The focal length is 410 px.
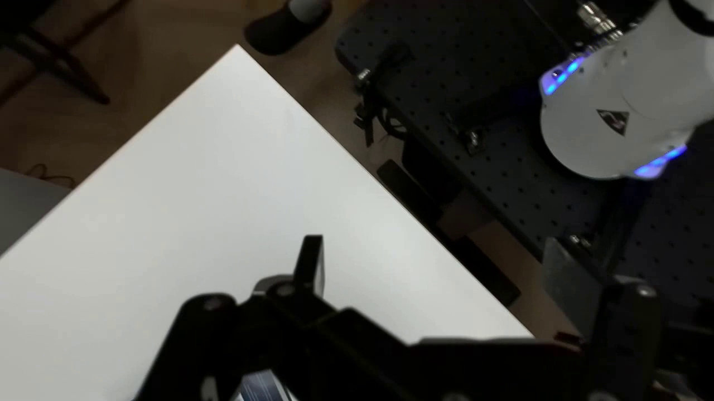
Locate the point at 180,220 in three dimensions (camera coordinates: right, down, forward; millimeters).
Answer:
(-297, 29, 680)

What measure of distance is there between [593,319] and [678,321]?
21 mm

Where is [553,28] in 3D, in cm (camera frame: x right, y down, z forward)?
(28.2, -25.3, 59.4)

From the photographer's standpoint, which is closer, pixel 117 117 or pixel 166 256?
pixel 166 256

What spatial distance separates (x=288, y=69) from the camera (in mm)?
1713

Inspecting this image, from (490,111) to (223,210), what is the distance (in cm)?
44.4

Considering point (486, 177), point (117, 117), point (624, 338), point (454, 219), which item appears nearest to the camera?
point (624, 338)

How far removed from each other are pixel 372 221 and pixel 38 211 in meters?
1.281

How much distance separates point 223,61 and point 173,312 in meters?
0.437

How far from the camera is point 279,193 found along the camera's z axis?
0.676 meters

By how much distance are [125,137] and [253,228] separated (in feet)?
4.504

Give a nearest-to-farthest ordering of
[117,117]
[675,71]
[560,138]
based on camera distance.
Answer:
[675,71] < [560,138] < [117,117]

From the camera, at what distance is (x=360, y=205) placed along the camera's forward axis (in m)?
0.663

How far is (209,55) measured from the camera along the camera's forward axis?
1.776 m

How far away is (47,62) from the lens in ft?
5.139

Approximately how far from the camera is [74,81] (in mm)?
1659

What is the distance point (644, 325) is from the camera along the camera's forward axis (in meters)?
0.093

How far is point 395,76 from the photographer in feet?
2.031

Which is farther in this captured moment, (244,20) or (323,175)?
(244,20)

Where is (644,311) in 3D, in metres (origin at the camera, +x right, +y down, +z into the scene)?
(0.073, 0.028, 0.106)

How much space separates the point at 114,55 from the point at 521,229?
1926mm

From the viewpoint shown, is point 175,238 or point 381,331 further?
point 175,238

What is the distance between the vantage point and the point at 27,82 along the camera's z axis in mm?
1802
